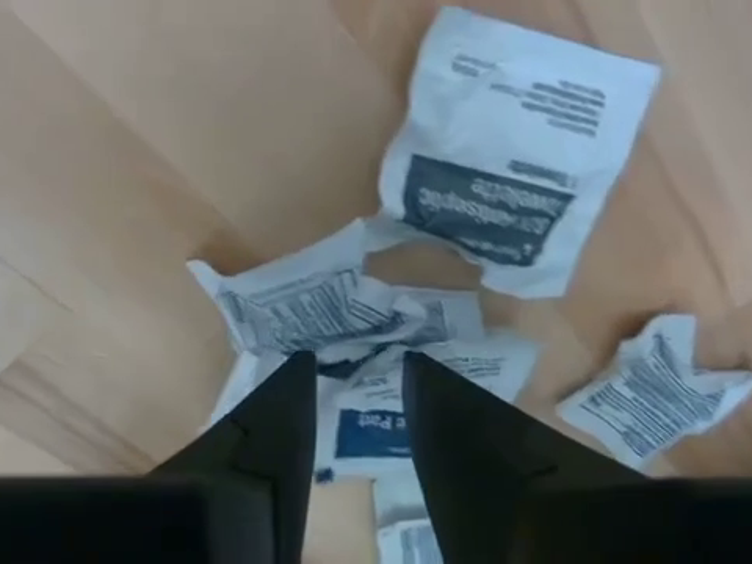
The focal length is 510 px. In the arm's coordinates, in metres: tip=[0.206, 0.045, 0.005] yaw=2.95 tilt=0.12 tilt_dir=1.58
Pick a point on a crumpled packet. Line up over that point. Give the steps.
Crumpled packet: pixel (328, 306)
Where the gripper would land: (359, 363)
Offset right in the picture ≈ -0.007 m
Offset up in the picture ≈ 0.015 m
Picture right, in the arm's axes = (cos(yaw), sin(yaw)) = (cos(2.95), sin(2.95)) = (-0.982, 0.190)
Picture up, in the arm's axes = (-sin(yaw), cos(yaw)) = (-0.190, -0.982)
Move = offset right * picture right + offset up * picture up = -0.007 * (-0.982, 0.190) + 0.015 * (-0.190, -0.982) = (0.004, -0.016) m
Target = tip + move = (0.206, 0.045) + (0.004, -0.016) = (0.210, 0.029) m
Length of the move = sqrt(0.004^2 + (-0.016)^2) = 0.016 m
Lined up already (within 0.02 m)? 0.016 < 0.02, so yes
